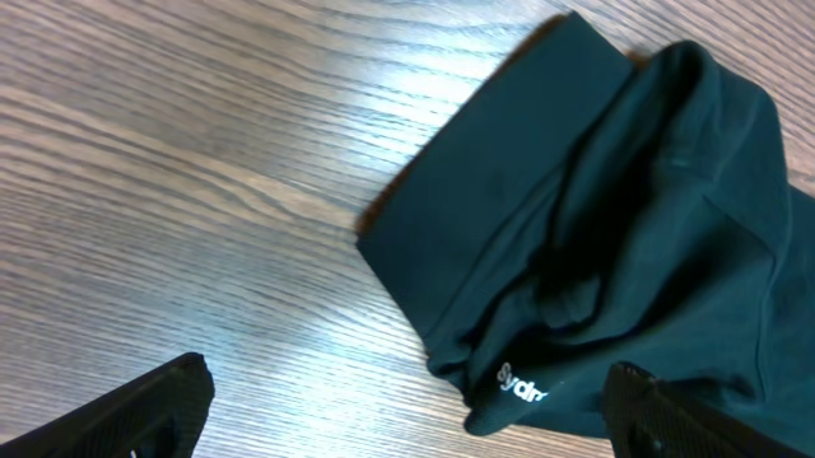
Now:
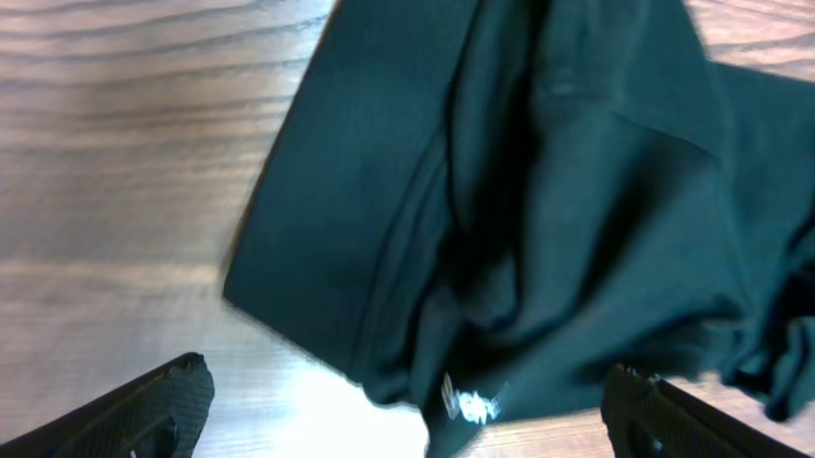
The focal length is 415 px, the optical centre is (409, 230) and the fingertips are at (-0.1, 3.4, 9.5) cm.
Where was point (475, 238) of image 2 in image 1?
[564, 256]
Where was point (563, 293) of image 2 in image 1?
[630, 319]
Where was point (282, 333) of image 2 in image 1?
[385, 287]
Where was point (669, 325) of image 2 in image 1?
[692, 380]
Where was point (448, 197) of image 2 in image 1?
[550, 219]
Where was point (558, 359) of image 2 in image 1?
[602, 376]
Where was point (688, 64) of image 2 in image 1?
[769, 175]
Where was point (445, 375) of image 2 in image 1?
[504, 363]
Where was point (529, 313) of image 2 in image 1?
[597, 327]
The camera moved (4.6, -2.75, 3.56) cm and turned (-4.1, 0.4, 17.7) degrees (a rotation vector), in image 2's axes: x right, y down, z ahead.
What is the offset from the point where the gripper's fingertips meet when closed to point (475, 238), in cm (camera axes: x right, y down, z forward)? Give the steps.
Same point in image 1: (564, 256)
Lens distortion: small
Corrected for the turn = (564, 256) rotated by (4.1, -0.4, -17.7) degrees = (557, 179)
Disparity in x = 557 - 475 = 82 px
Pixels from centre = 557 - 409 = 148 px
Depth = (focal length × move right - pixels from centre × move ahead) / disparity = (415 × 4.6 - 148 × 3.56) / 82 = (1909 - 526.88) / 82 = 1382.12 / 82 = 16.9 cm
Right of the camera = (x - centre x) × depth / focal length = (475 - 409) × 16.9 / 415 = 2.7 cm
Down from the camera = (y - centre y) × depth / focal length = (238 - 230) × 16.9 / 415 = 0.3 cm
From the fingertips = (right, down, depth) - fingertips = (2.7, 0.3, 16.9) - (-0.1, 3.4, 9.5) = (2.8, -3.1, 7.4) cm
Is that point where the fingertips would close? no
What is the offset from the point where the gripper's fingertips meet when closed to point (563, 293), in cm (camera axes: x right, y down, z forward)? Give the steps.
Same point in image 1: (630, 319)
Lens distortion: small
Corrected for the turn = (630, 319) rotated by (4.1, -0.4, -17.7) degrees = (637, 219)
Disparity in x = 637 - 563 = 74 px
Pixels from centre = 637 - 409 = 228 px
Depth = (focal length × move right - pixels from centre × move ahead) / disparity = (415 × 4.6 - 228 × 3.56) / 74 = (1909 - 811.68) / 74 = 1097.32 / 74 = 14.8 cm
Right of the camera = (x - centre x) × depth / focal length = (563 - 409) × 14.8 / 415 = 5.5 cm
Down from the camera = (y - centre y) × depth / focal length = (293 - 230) × 14.8 / 415 = 2.2 cm
From the fingertips = (right, down, depth) - fingertips = (5.5, 2.2, 14.8) - (-0.1, 3.4, 9.5) = (5.6, -1.2, 5.3) cm
Is that point where the fingertips would close? no
